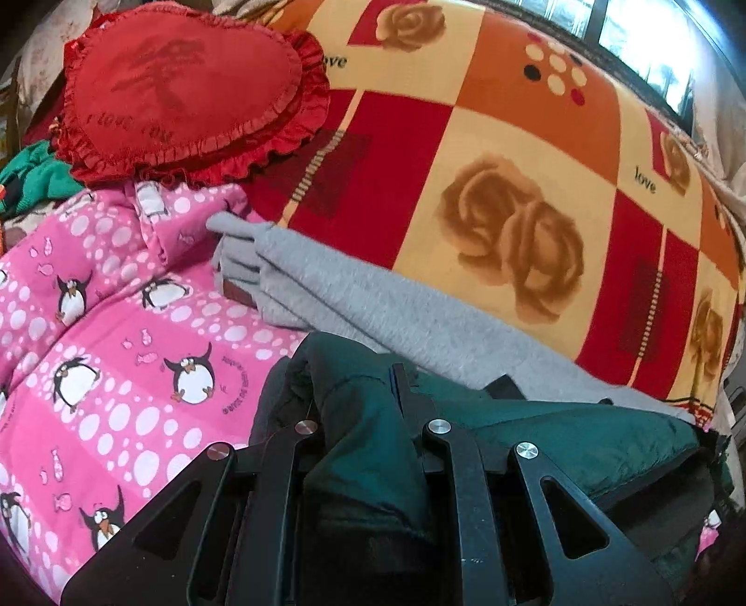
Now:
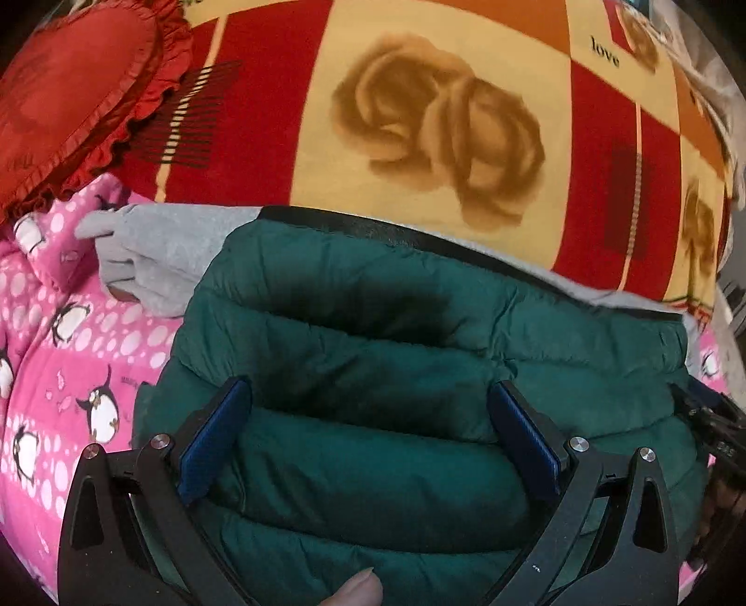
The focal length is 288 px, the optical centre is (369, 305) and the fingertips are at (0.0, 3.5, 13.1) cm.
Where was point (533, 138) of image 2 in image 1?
[577, 255]
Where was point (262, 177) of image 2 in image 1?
[374, 241]
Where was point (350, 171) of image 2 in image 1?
[443, 257]
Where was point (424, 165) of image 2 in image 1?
[496, 264]
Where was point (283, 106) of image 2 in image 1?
[402, 190]
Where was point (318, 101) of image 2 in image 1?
[430, 195]
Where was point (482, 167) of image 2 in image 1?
[536, 273]
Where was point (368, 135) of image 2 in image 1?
[461, 232]
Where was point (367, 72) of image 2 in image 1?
[469, 181]
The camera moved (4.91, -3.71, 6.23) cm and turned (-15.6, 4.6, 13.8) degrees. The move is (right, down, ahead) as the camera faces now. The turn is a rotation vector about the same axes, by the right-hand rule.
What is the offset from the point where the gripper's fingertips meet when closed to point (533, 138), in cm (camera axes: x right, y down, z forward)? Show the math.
Same point in image 1: (577, 255)
Lens distortion: too large to triangulate
Depth ~ 21.2 cm
Right of the camera ~ 16.0 cm
Down from the camera ~ -16.3 cm
From the fingertips = (right, down, depth) - fingertips = (16.0, -16.3, 21.2) - (0.0, 3.5, 13.1) = (16.0, -19.8, 8.1) cm
Between the fingers? no
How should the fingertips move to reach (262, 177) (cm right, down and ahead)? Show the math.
Same point in image 1: (374, 241)
Lens distortion: too large to triangulate
Depth ~ 22.2 cm
Right of the camera ~ -9.4 cm
Down from the camera ~ -11.2 cm
From the fingertips = (right, down, depth) - fingertips = (-9.4, -11.2, 22.2) - (0.0, 3.5, 13.1) = (-9.4, -14.7, 9.1) cm
Between the fingers? no
